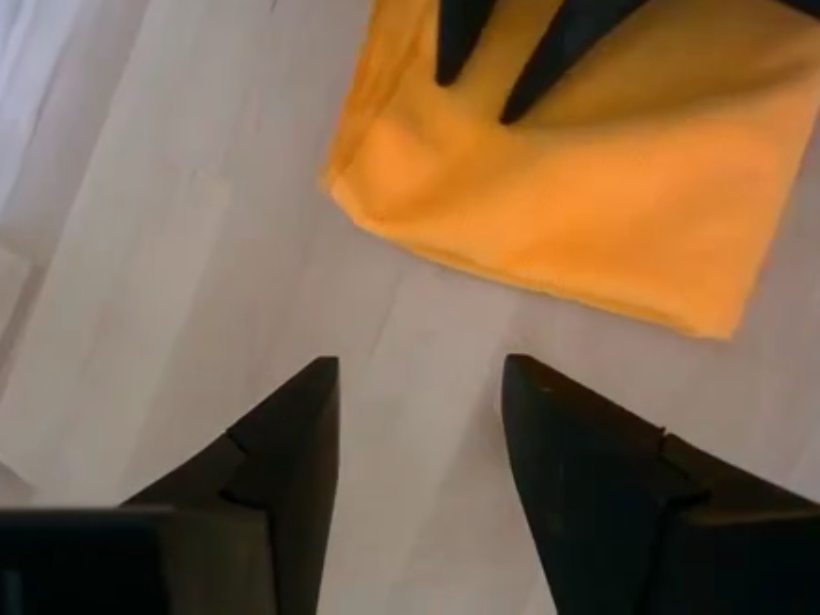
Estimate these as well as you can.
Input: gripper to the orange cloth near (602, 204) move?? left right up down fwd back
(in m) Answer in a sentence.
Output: The hand-frame displacement from the fingertips to the orange cloth is 0.079 meters to the right, 0.007 meters up and 0.123 meters forward.
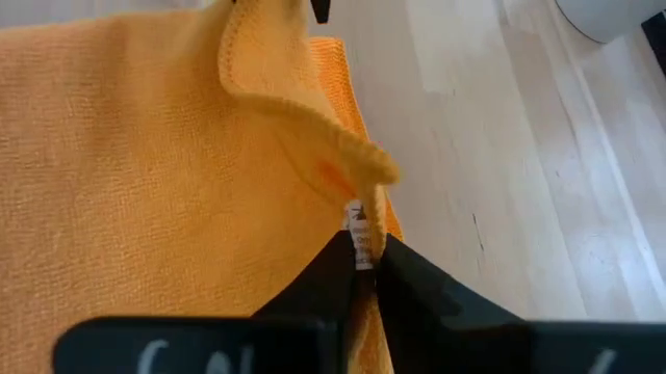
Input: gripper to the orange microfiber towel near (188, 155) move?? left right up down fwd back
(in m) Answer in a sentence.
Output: The hand-frame displacement from the fingertips to the orange microfiber towel is 0.073 meters to the left, 0.017 meters up and 0.046 meters forward.
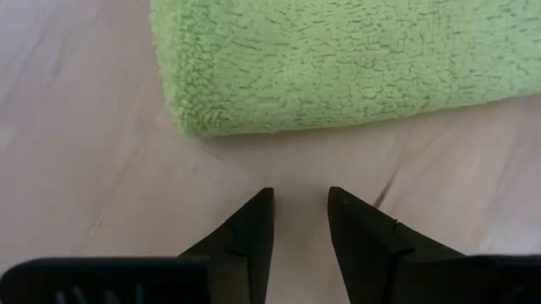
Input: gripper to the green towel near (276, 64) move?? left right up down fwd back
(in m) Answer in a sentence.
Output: The hand-frame displacement from the fingertips to the green towel is 0.009 meters to the left, 0.052 meters up and 0.007 meters forward.
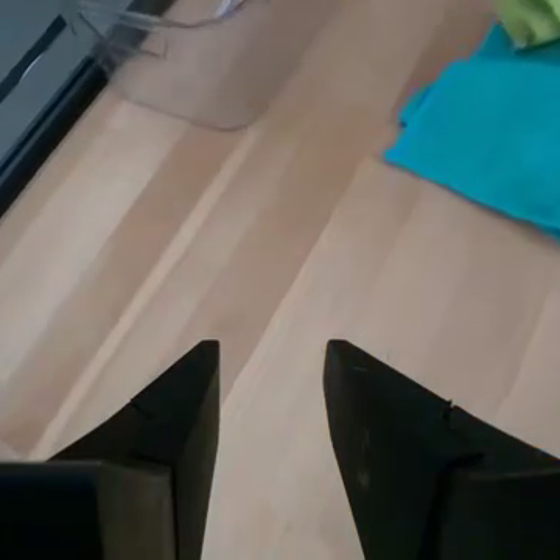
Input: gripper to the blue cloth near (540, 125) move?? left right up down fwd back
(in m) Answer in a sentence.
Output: The hand-frame displacement from the fingertips to the blue cloth is 0.195 meters to the right, 0.043 meters up and 0.247 meters forward.
